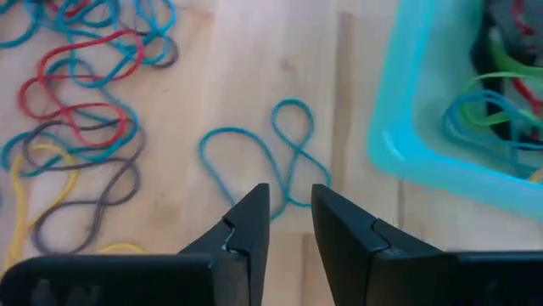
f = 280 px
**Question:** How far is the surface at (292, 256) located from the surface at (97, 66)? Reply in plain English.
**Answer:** Around 17.3 cm.

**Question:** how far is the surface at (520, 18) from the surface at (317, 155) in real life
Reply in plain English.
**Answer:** Around 17.6 cm, point to point.

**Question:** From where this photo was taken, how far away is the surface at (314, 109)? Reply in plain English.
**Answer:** Around 17.9 cm.

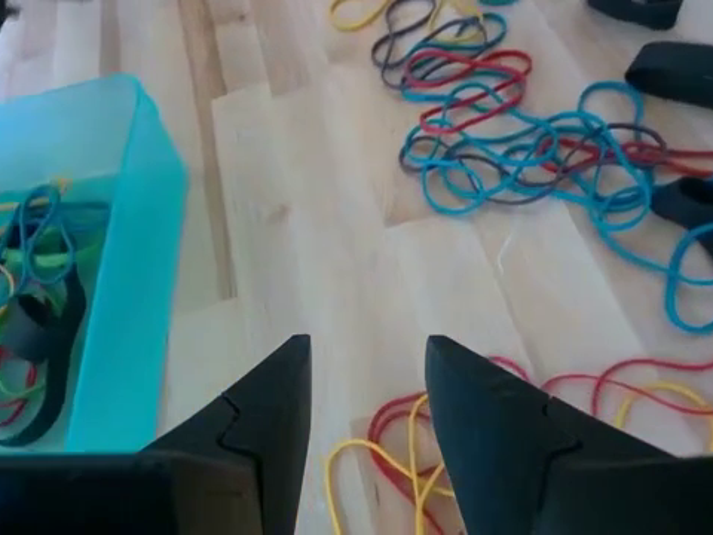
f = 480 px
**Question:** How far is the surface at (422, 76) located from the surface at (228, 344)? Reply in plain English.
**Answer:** Around 19.8 cm.

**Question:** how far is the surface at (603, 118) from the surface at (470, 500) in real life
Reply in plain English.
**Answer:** Around 24.7 cm, point to point.

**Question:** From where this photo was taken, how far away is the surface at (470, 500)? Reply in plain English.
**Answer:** Around 8.3 cm.

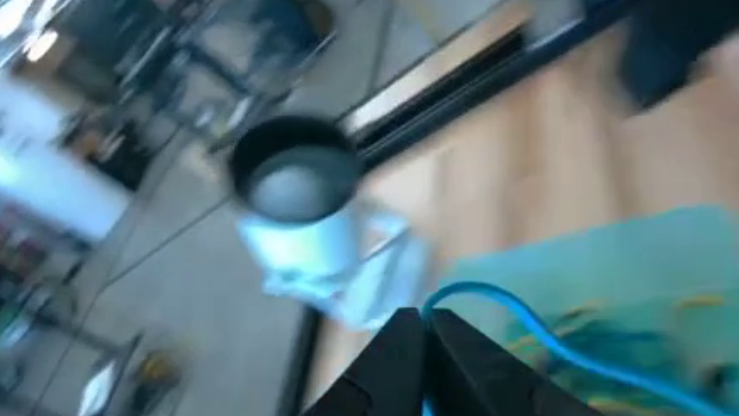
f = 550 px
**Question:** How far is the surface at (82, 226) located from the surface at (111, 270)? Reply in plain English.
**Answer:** Around 70.0 cm.

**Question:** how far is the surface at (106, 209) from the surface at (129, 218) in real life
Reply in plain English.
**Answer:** Around 23.4 cm, point to point.

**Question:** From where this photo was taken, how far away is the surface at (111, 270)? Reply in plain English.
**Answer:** Around 483.0 cm.

